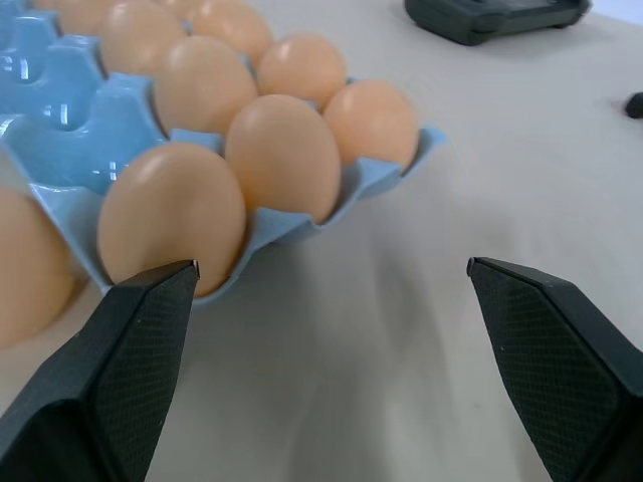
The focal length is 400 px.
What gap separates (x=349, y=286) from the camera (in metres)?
0.137

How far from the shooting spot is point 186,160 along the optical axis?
0.098 meters

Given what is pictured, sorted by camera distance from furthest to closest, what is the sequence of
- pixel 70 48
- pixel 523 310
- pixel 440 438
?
1. pixel 70 48
2. pixel 440 438
3. pixel 523 310

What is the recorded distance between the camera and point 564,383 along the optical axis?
6.5cm

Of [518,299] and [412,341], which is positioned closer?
[518,299]

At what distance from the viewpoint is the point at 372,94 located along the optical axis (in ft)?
0.455

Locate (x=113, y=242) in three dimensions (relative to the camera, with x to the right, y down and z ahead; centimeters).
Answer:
(-4.8, 0.0, 9.4)

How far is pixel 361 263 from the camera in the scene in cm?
14.4

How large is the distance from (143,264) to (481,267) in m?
0.082

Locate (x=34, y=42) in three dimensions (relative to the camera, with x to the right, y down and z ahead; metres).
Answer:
(-0.117, -0.082, 0.162)

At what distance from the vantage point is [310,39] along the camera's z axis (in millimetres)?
160

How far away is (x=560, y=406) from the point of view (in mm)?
66

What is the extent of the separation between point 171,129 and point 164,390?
9.2cm

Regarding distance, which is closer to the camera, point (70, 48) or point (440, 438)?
point (440, 438)

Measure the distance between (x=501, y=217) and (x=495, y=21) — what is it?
21.9cm

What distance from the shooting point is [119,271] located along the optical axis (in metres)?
0.094

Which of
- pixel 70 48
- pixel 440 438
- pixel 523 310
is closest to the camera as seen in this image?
pixel 523 310

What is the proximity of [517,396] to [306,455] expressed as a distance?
0.053m

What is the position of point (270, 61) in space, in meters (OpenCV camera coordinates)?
(-0.018, -0.071, 0.156)

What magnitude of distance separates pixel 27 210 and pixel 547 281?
0.126 meters

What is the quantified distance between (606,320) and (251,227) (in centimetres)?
8.3

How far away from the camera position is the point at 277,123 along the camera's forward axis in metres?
0.113

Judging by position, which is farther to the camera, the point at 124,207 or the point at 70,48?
the point at 70,48
